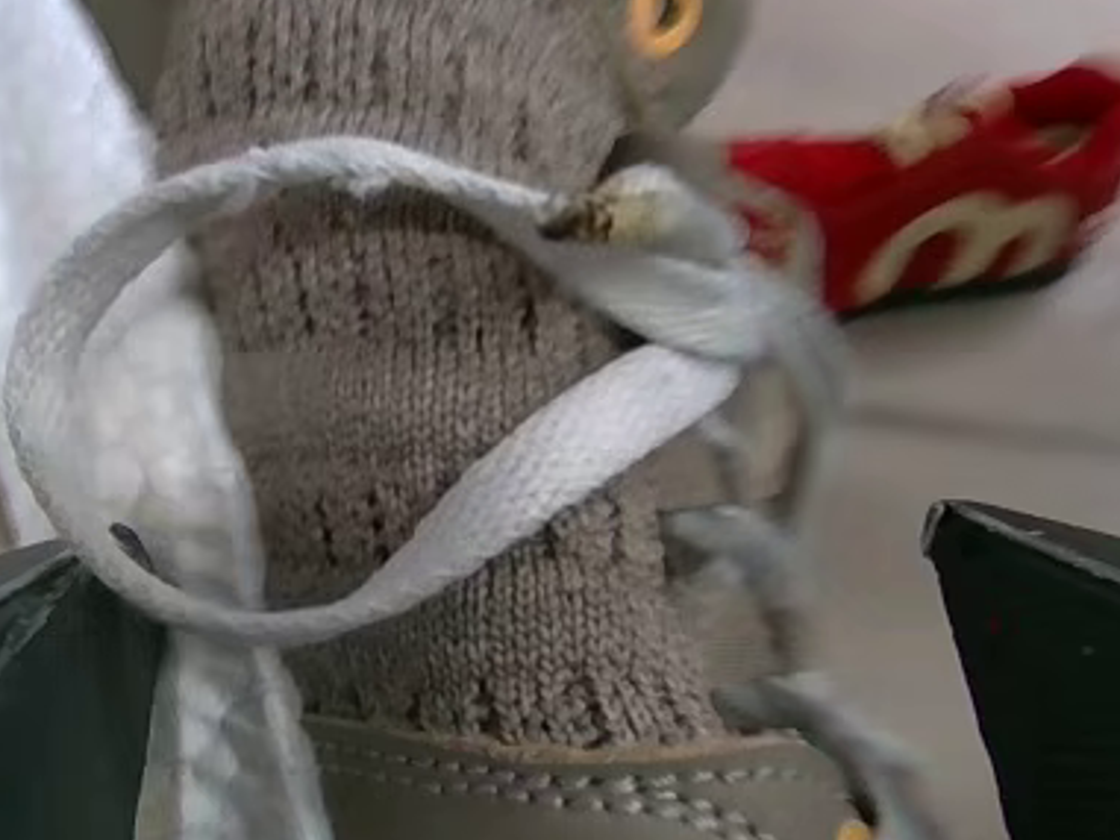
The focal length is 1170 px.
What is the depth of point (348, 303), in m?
0.101
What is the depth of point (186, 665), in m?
0.092
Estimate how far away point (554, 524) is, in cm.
9.2
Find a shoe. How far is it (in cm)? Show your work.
Pixel: (980, 198)
Edge pixels: (933, 99), (974, 294)
Size in the image = sqrt((974 - 933)^2 + (294 - 99)^2) = 199 px
True size ≈ 6.4 cm
Distance = focal length * true size / size in the image = 1170 * 6.4 / 199 = 37.6 cm
